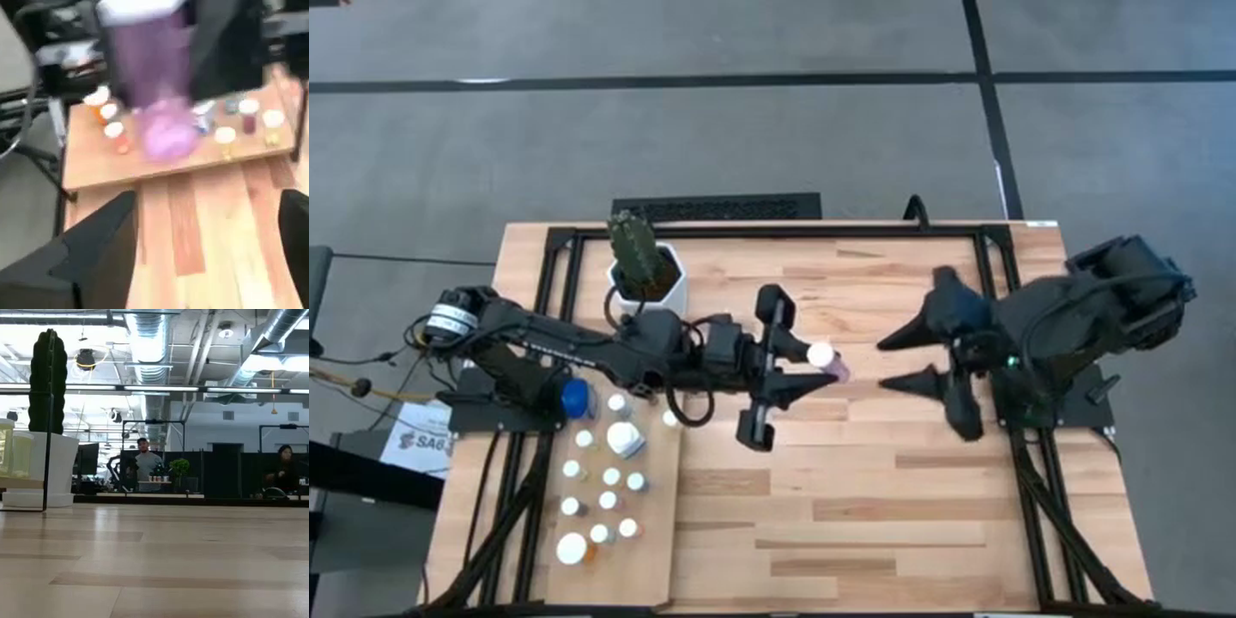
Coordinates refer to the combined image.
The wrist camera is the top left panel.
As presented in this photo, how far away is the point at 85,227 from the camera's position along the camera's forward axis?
0.081 metres

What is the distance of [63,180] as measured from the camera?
65.5 centimetres

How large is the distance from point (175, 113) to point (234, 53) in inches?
2.46

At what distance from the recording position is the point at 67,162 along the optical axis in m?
0.676

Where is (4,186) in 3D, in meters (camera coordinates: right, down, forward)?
(-0.720, 0.152, 1.822)

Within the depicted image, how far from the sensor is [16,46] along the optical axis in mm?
2459

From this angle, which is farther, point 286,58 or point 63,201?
point 63,201

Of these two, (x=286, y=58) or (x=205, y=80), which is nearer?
(x=205, y=80)

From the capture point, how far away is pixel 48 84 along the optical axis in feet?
0.753

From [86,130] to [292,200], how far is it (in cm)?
63.7

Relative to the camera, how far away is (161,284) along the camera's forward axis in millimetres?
559

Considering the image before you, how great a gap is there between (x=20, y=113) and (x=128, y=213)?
802 millimetres

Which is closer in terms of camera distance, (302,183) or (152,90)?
(152,90)

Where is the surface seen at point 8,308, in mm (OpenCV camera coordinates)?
(-16, 17, 43)

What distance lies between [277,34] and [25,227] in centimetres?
164.7

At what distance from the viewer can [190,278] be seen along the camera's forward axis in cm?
55.3

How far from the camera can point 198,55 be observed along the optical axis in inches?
5.55
